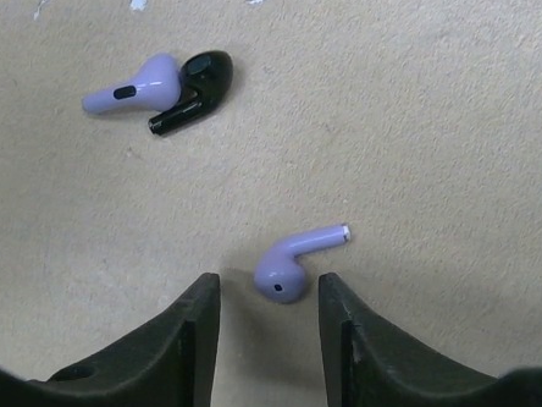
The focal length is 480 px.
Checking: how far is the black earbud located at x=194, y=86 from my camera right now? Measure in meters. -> about 0.139 meters
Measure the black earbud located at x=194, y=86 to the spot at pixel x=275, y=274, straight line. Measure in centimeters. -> about 5.9 centimeters
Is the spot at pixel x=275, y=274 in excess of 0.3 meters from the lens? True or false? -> false
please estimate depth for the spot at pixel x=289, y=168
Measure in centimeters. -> about 14.9 centimeters
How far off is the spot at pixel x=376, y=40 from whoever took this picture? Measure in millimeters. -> about 142 millimeters
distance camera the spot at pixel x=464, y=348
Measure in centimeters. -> about 14.8 centimeters
